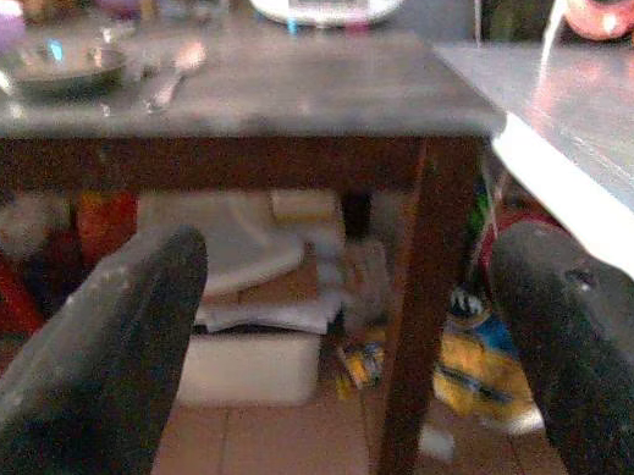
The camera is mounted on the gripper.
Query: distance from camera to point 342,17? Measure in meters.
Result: The camera is 0.729 m from point 342,17.
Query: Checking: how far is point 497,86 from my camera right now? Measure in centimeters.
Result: About 52.5 cm.
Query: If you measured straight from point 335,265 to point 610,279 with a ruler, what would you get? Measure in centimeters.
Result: Looks like 89.5 cm.
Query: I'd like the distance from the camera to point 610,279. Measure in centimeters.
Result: About 7.2 cm.
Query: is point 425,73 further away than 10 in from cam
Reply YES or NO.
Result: YES.
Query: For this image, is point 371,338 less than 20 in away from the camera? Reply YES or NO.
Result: NO.
